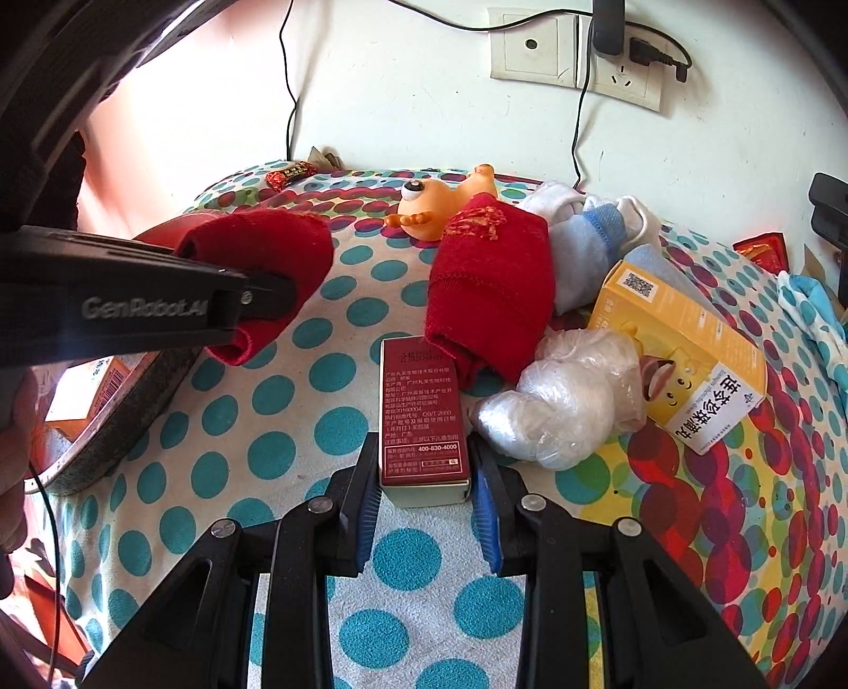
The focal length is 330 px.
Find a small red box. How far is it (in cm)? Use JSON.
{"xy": [421, 418], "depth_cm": 10.5}
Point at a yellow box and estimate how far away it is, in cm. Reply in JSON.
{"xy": [683, 349], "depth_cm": 9.5}
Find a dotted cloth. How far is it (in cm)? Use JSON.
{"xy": [297, 403], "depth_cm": 14.7}
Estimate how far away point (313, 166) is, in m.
0.363
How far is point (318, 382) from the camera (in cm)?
15.4
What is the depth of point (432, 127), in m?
0.291
